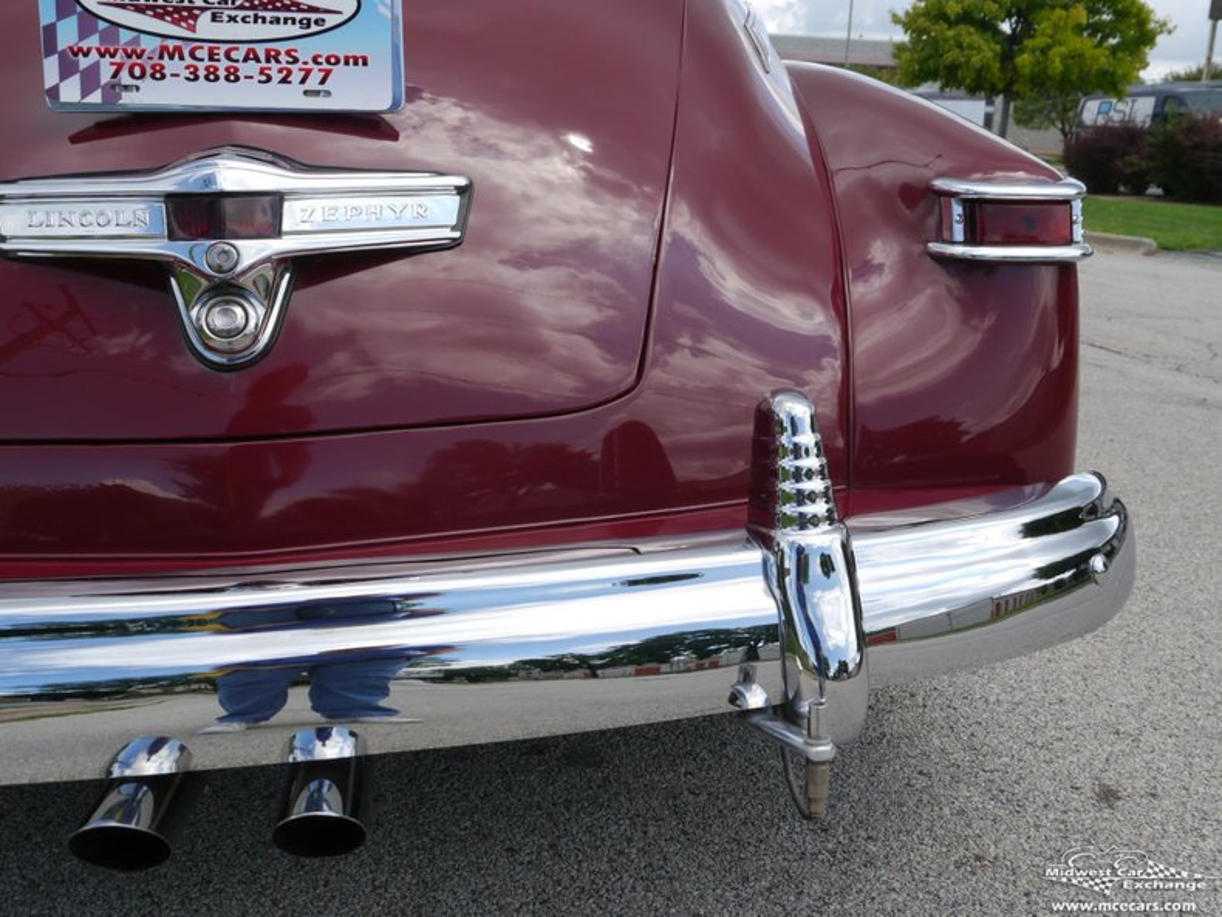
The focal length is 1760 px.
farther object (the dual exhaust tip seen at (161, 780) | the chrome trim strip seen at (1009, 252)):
The chrome trim strip.
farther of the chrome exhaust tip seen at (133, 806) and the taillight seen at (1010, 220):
The taillight.
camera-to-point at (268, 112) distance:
1.46 m.
